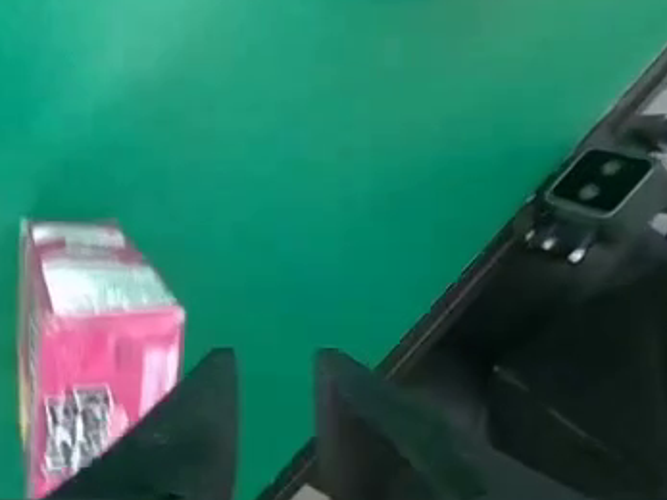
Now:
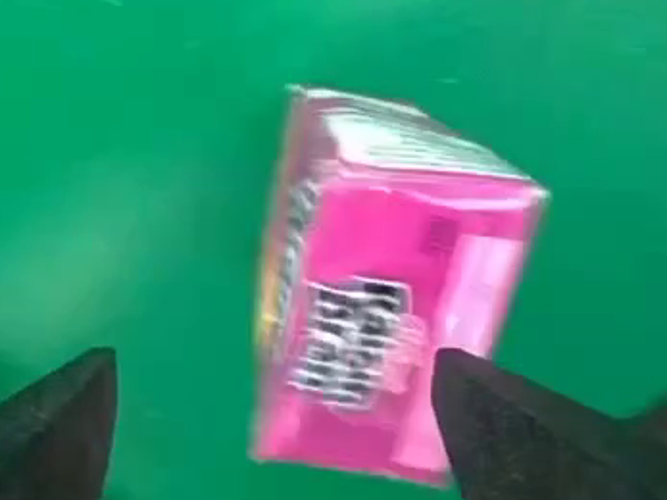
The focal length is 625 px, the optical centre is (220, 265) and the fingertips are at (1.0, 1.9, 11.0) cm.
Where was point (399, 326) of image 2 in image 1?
[109, 420]
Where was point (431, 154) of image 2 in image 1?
[113, 296]
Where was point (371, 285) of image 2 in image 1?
[85, 397]
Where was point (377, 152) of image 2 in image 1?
[78, 299]
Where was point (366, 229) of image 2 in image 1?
[75, 358]
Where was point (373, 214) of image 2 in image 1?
[78, 347]
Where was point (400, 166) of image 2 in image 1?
[91, 313]
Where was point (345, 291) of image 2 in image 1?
[68, 403]
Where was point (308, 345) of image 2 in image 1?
[50, 445]
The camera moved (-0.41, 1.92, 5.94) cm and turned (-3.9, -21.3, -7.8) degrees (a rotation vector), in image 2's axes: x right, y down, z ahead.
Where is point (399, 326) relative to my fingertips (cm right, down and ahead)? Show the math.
In image 1: (109, 420)
Lens distortion: small
Corrected for the turn = (109, 420) rotated by (3.9, 21.3, 7.8) degrees = (326, 375)
Disparity in x = 326 - 399 = -73 px
Pixels from centre = 326 - 220 = 106 px
Depth = (focal length * move right - pixels from centre * move ahead) / disparity = (625 * (-0.41) - 106 * 5.94) / (-73) = (-256.25 - 629.64) / (-73) = -885.89 / (-73) = 12.1 cm
Right of the camera = (x - centre x) * depth / focal length = (399 - 220) * 12.1 / 625 = 3.5 cm
Down from the camera = (y - centre y) * depth / focal length = (326 - 265) * 12.1 / 625 = 1.2 cm
Offset = (right, down, depth) - fingertips = (3.5, 1.2, 12.1) - (1.0, 1.9, 11.0) = (2.5, -0.7, 1.1) cm
Between the fingers? maybe
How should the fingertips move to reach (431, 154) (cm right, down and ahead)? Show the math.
In image 1: (113, 296)
Lens distortion: small
Corrected for the turn = (113, 296) rotated by (3.9, 21.3, 7.8) degrees = (347, 254)
Disparity in y = 254 - 154 = 100 px
Pixels from centre = 254 - 265 = -11 px
Depth = (focal length * move down - pixels from centre * move ahead) / disparity = (625 * 1.92 - (-11) * 5.94) / 100 = (1200 - (-65.34)) / 100 = 1265.34 / 100 = 12.7 cm
Right of the camera = (x - centre x) * depth / focal length = (431 - 220) * 12.7 / 625 = 4.3 cm
Down from the camera = (y - centre y) * depth / focal length = (154 - 265) * 12.7 / 625 = -2.3 cm
Offset = (right, down, depth) - fingertips = (4.3, -2.3, 12.7) - (1.0, 1.9, 11.0) = (3.3, -4.2, 1.7) cm
Between the fingers? no
